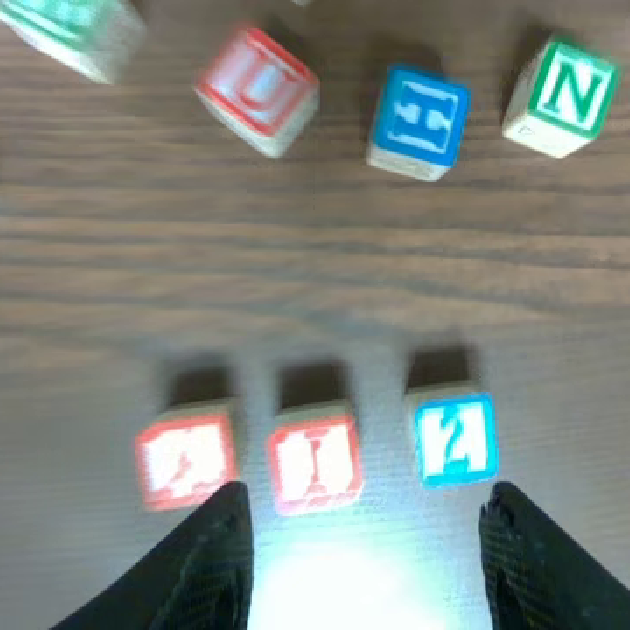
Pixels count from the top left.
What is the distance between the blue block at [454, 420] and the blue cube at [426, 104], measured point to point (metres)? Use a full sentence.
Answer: From the blue block at [454, 420] to the blue cube at [426, 104] it is 0.117 m.
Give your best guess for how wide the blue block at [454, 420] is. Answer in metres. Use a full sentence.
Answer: The blue block at [454, 420] is roughly 0.030 m across.
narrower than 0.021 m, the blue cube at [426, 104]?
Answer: no
